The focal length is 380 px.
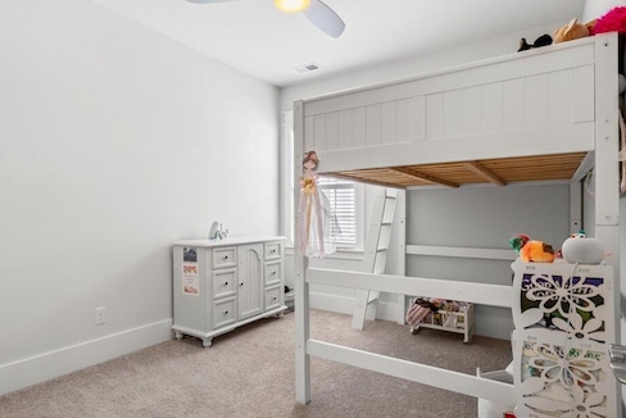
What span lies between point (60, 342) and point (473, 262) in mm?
3327

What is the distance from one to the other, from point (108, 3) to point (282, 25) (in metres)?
1.31

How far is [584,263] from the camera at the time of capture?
1.35m

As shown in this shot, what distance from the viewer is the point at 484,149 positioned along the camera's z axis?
5.13ft

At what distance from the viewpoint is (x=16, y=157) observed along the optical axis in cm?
218

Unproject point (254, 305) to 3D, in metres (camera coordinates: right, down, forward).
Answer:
(-0.55, 0.89, 3.43)

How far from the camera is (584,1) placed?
114 inches

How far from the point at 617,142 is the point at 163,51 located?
3.10 m

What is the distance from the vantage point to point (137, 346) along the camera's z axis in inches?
112

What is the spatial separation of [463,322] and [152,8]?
3468 millimetres

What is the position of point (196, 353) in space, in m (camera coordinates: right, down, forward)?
(-0.89, 1.10, 2.80)

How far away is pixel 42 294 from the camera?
2301mm

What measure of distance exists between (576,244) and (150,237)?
2.78 metres

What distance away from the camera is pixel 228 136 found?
12.6 ft

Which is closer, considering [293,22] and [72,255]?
[72,255]

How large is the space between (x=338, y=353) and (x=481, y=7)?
8.76ft

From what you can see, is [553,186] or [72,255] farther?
[553,186]

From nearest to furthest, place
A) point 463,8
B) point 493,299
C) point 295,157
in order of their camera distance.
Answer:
point 493,299, point 295,157, point 463,8

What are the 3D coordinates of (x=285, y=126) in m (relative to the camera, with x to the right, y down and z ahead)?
(-0.35, -1.00, 4.56)

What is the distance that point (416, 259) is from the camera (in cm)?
377

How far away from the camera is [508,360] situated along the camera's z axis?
2.85m

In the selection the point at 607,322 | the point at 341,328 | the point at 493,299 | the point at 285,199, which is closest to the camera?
the point at 607,322

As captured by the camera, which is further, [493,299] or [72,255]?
[72,255]
